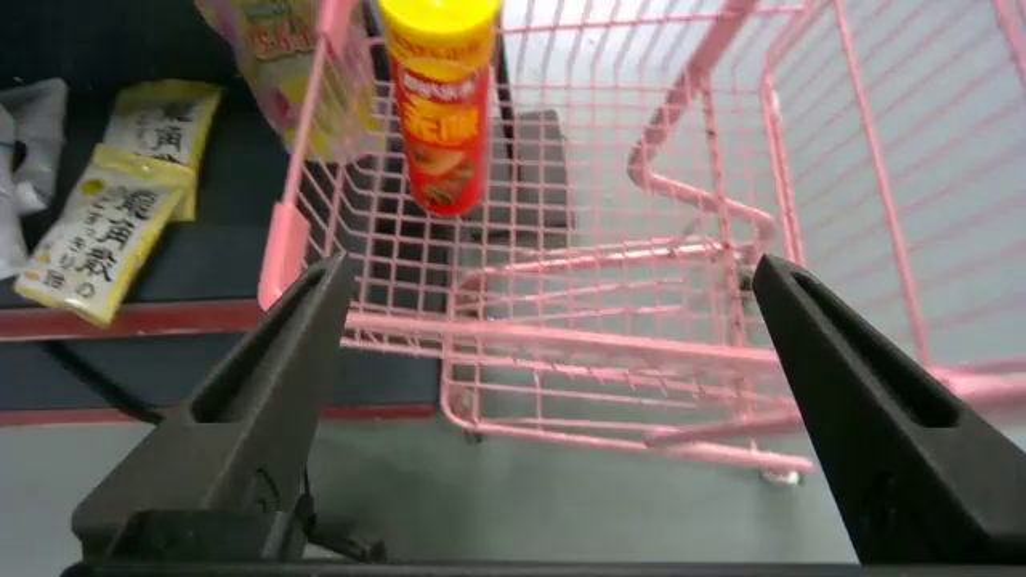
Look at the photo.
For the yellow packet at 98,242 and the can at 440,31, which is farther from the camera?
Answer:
the yellow packet
